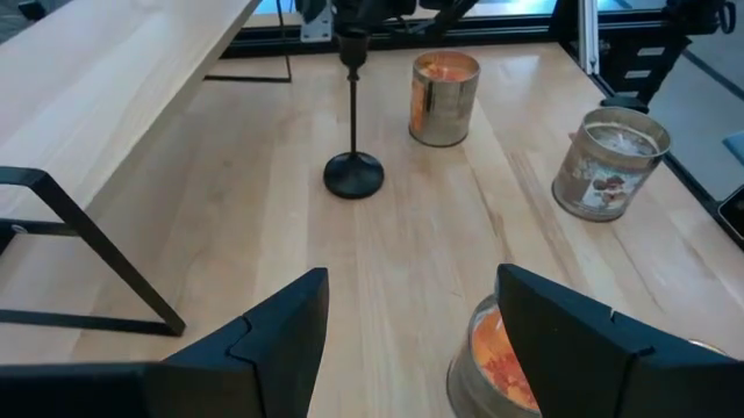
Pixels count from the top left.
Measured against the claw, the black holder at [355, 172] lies left.
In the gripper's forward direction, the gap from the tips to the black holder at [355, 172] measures 312 millimeters.
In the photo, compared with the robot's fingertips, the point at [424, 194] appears higher.
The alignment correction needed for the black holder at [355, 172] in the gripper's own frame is 33 millimeters to the left and 45 millimeters down.
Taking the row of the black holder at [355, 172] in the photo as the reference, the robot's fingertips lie below it.
